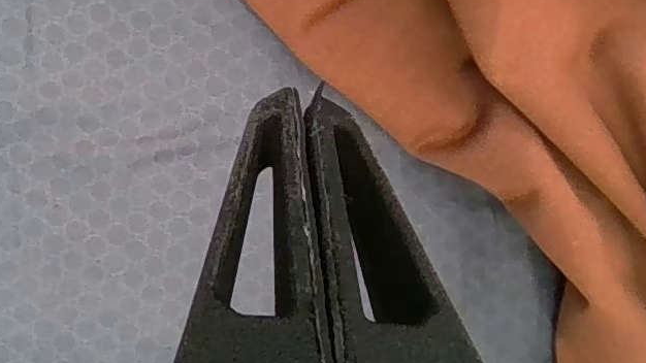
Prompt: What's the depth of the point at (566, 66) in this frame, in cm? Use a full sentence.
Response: The estimated depth of the point at (566, 66) from the camera is 22 centimeters.

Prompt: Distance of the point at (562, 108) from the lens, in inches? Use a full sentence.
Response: From the viewpoint of this photo, the point at (562, 108) is 9 inches away.

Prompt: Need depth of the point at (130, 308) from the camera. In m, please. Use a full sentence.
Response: The point at (130, 308) sits 0.21 meters from the camera.

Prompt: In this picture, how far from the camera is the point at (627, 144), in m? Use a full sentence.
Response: The point at (627, 144) has a depth from the camera of 0.23 meters.

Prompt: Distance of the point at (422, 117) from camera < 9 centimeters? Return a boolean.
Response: False

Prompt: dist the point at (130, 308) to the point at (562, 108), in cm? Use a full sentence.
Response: The Euclidean distance from the point at (130, 308) to the point at (562, 108) measures 15 centimeters.

